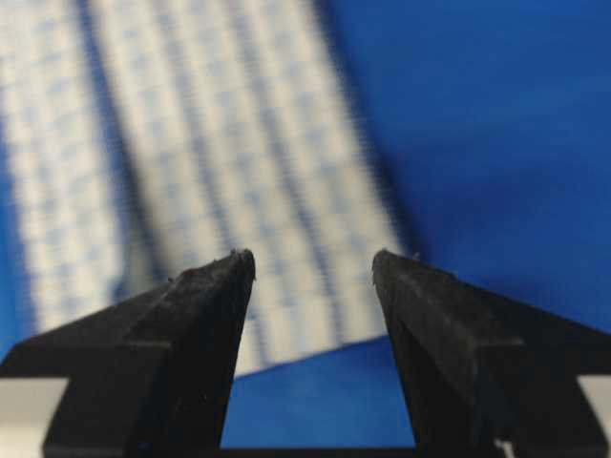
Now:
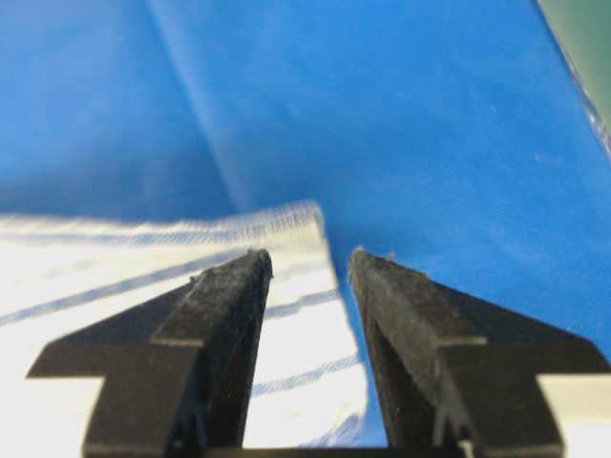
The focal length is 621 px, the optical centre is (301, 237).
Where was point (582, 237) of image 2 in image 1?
out of view
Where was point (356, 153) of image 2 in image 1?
out of view
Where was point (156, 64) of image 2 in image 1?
out of view
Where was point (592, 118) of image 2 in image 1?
out of view
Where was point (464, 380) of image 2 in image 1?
on the gripper
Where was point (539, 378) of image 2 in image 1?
on the gripper
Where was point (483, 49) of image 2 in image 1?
out of view
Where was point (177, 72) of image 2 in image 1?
out of view
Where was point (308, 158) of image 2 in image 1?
out of view
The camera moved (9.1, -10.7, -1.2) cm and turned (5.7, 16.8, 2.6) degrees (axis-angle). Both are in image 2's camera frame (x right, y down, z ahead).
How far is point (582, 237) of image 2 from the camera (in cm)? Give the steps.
Same point in image 1: out of view, so can't triangulate
Estimated depth ≈ 27.3 cm
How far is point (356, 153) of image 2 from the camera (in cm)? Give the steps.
Same point in image 1: out of view, so can't triangulate
Estimated depth ≈ 27.2 cm
